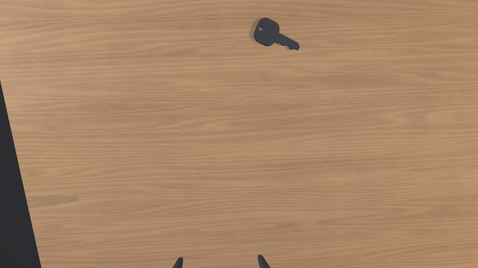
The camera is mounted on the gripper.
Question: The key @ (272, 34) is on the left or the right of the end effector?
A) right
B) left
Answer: A

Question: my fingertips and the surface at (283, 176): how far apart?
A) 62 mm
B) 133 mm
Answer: B

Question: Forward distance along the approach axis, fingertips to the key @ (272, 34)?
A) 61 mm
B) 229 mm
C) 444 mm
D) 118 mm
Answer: D

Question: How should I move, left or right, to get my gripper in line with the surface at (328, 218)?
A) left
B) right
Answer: B

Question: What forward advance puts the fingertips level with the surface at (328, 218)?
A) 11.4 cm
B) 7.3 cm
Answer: A

